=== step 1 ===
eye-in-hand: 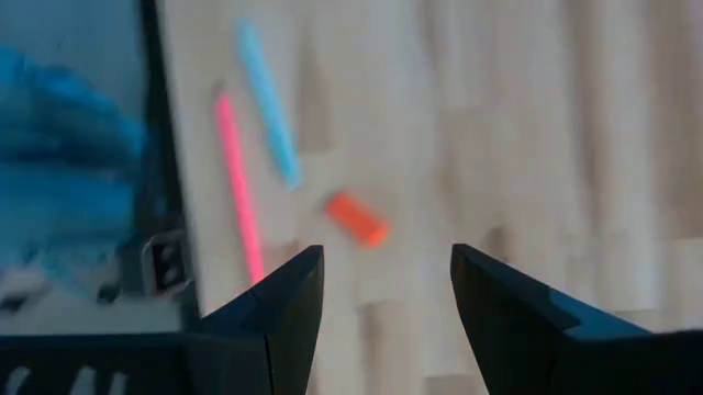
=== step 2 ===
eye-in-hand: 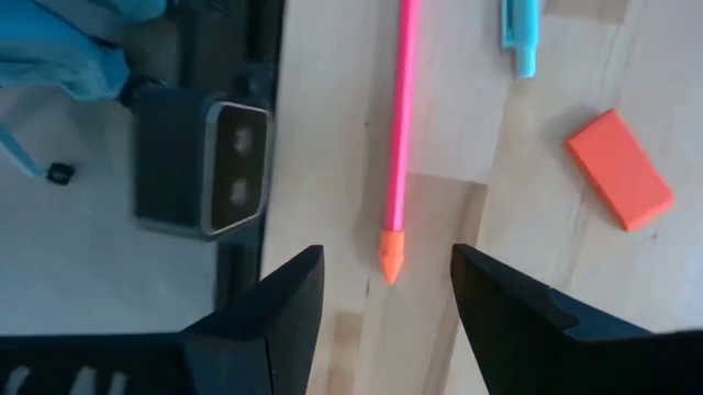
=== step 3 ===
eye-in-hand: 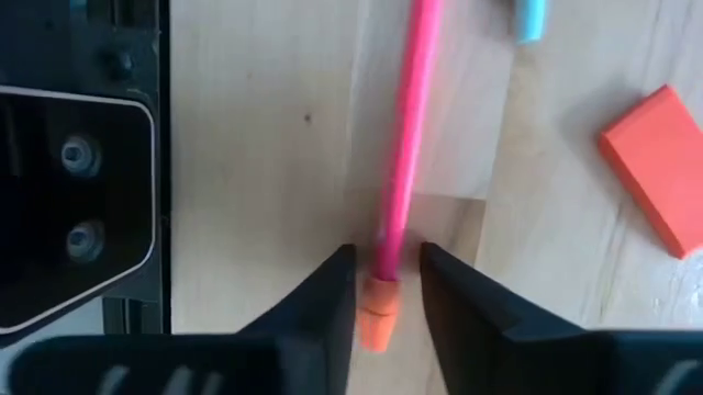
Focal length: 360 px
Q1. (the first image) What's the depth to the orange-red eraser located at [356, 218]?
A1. 0.282 m

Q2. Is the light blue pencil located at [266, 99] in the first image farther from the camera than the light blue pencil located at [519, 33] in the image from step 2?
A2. yes

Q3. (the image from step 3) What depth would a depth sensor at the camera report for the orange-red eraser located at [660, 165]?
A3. 0.085 m

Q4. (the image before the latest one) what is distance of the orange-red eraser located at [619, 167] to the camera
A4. 0.143 m

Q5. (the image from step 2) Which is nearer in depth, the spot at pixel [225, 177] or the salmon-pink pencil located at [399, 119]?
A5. the spot at pixel [225, 177]

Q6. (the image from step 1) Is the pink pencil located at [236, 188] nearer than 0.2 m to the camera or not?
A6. no

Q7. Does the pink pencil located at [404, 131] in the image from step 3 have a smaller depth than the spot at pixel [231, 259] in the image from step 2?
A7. yes

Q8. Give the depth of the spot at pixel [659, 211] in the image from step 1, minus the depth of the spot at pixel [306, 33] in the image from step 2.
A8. 0.109 m

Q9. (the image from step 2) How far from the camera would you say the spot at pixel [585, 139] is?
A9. 0.143 m

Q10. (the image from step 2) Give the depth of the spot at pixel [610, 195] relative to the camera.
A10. 0.145 m

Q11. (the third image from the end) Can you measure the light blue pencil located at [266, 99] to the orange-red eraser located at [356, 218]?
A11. 0.122 m

